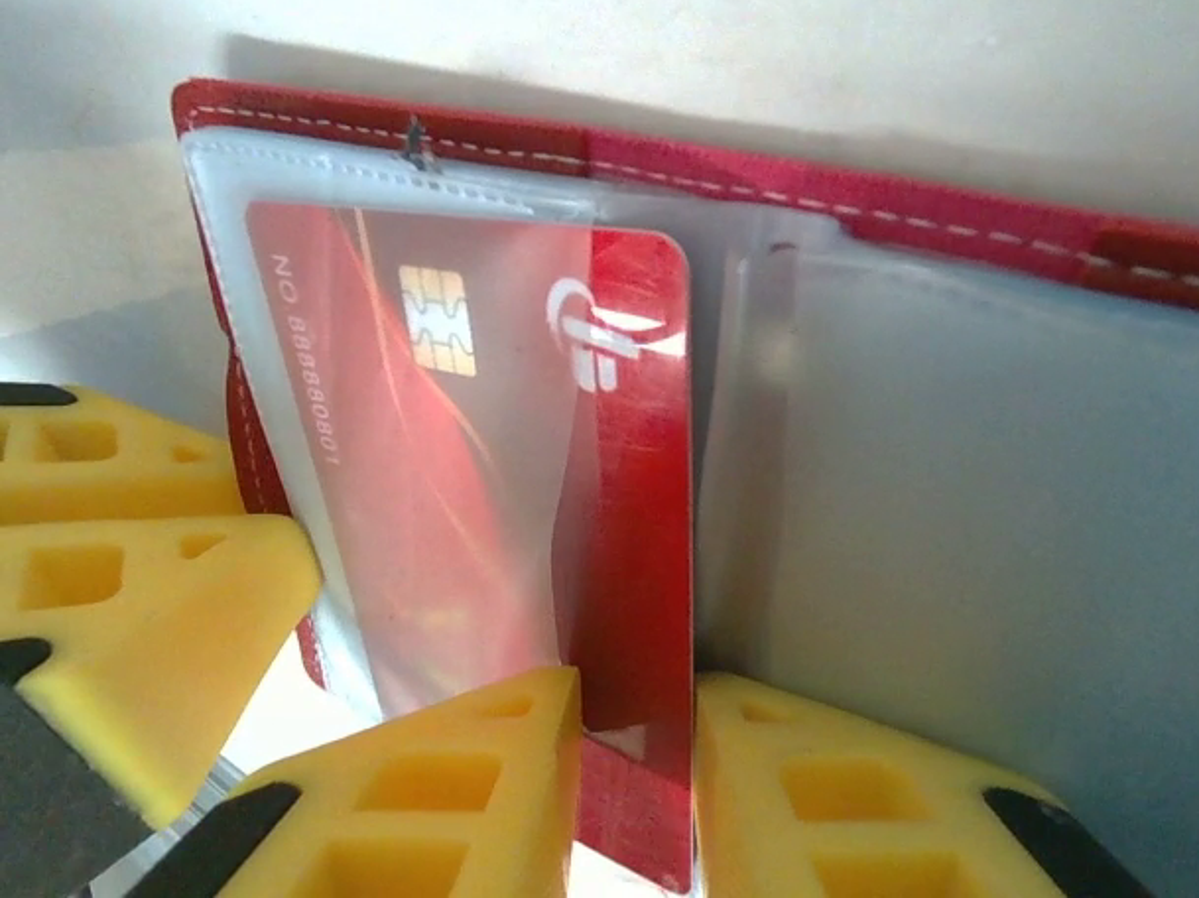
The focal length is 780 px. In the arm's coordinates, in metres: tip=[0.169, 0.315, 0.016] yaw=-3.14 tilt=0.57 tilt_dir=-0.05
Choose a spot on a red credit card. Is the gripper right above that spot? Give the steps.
Red credit card: at (473, 485)
Going straight down, the gripper lands at: (637, 702)
Offset right in the picture ≈ -0.018 m
Offset up in the picture ≈ 0.027 m
Picture right, in the arm's axes = (cos(yaw), sin(yaw)) = (cos(-3.14), sin(-3.14)) = (-1.000, -0.002)
Picture up, in the arm's axes = (-sin(yaw), cos(yaw)) = (0.002, -1.000)
Move = offset right × picture right + offset up × picture up = -0.018 × (-1.000, -0.002) + 0.027 × (0.002, -1.000) = (0.018, -0.027) m
Target = tip + move = (0.169, 0.315) + (0.018, -0.027) = (0.187, 0.288) m
Distance to move = √(0.018² + (-0.027)²) = 0.032 m
Lined up (within 0.02 m)? 0.032 ≥ 0.02, so no
